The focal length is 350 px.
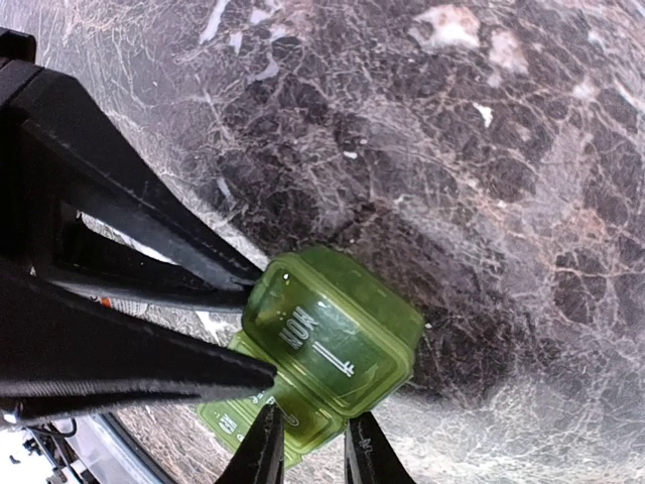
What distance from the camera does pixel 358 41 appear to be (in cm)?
7.7

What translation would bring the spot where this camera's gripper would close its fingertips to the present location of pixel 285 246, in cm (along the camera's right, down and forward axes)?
(-0.9, -5.1, 1.2)

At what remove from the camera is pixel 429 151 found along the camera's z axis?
3.05 inches

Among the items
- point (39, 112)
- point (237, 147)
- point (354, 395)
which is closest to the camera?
point (39, 112)

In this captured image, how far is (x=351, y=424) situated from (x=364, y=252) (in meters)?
0.046

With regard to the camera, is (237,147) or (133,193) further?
(237,147)

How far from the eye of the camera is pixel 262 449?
0.224 ft

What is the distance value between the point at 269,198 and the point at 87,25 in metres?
0.152

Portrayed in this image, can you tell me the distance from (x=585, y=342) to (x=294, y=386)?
0.255 feet

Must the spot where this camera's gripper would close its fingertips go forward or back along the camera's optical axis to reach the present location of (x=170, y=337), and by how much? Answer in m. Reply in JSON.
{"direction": "back", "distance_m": 0.036}

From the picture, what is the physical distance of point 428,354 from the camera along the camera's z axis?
0.299 feet

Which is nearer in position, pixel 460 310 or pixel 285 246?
pixel 460 310

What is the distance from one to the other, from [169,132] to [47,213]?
0.063 meters

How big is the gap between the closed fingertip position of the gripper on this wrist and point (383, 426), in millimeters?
29

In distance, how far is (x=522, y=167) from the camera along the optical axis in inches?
2.66

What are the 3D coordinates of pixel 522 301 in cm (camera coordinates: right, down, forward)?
(5.3, 1.5, 7.5)

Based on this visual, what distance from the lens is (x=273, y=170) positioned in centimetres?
10.0

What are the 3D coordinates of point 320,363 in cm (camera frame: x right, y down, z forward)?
(0.2, 2.8, 7.8)

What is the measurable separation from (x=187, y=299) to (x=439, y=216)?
0.071 m

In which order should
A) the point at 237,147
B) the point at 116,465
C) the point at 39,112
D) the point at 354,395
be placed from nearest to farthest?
the point at 39,112, the point at 354,395, the point at 237,147, the point at 116,465

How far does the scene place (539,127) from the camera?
63mm

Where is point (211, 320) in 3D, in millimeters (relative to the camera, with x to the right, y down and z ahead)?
(-41, 31, 133)

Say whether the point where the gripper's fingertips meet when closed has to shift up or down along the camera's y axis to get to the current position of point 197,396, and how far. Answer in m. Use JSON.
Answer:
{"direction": "up", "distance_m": 0.018}

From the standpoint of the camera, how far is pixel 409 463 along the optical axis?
0.346ft

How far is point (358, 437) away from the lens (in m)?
0.074

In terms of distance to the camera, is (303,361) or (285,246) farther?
(285,246)

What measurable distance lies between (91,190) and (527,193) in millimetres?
96
